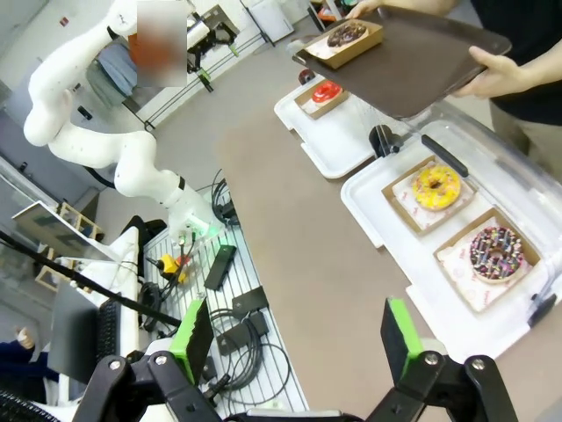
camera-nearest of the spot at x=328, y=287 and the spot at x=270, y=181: the spot at x=328, y=287
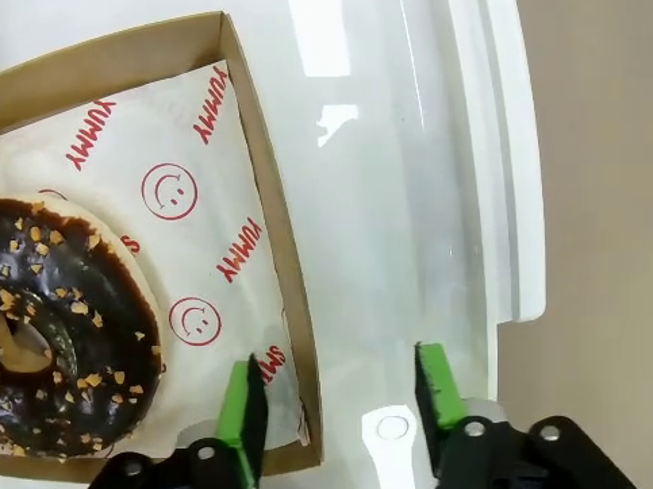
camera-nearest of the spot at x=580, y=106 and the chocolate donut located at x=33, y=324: the chocolate donut located at x=33, y=324
